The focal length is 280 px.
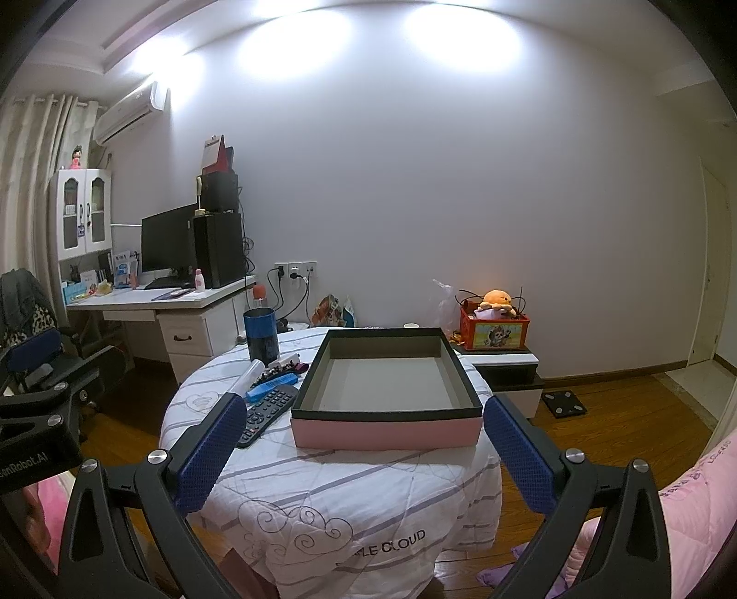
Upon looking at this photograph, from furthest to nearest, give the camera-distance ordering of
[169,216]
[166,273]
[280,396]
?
[166,273], [169,216], [280,396]

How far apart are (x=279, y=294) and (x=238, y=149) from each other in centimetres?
92.9

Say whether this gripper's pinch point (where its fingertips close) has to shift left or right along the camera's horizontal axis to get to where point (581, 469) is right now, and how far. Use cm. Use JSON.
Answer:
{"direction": "right", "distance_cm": 6.2}

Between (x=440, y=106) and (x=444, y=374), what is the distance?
1.433m

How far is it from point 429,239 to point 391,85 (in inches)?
36.24

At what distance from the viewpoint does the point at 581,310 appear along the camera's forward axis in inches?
54.64

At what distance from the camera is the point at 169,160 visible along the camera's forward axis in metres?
1.417

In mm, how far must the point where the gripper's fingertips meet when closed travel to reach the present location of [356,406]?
312

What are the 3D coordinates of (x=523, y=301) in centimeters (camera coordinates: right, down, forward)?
(88.9, -8.5, 139.2)

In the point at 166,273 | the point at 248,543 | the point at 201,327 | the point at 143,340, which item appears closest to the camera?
the point at 248,543

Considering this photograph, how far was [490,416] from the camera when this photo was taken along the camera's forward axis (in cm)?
10.2

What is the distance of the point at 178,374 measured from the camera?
3.987 ft

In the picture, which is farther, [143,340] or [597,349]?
[143,340]

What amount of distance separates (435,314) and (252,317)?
3.812 ft

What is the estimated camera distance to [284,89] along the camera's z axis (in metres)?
1.224

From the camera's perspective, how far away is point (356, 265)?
149.5cm

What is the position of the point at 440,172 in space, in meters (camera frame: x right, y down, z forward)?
(0.399, -0.742, 1.291)

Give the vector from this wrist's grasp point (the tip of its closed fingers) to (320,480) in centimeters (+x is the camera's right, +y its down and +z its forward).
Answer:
(-4.8, 14.8, 15.0)

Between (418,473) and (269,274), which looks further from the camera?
(269,274)

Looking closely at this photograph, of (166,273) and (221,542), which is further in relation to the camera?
(166,273)

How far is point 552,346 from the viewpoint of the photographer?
4.866 feet

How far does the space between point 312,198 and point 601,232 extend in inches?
68.94

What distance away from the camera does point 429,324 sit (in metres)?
1.533

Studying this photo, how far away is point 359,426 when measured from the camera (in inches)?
12.69

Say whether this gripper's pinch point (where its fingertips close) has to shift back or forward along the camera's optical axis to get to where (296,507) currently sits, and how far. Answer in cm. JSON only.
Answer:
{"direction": "forward", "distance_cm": 11.4}

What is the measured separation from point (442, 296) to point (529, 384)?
634mm

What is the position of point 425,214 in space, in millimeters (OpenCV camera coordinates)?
(322, -524, 1367)
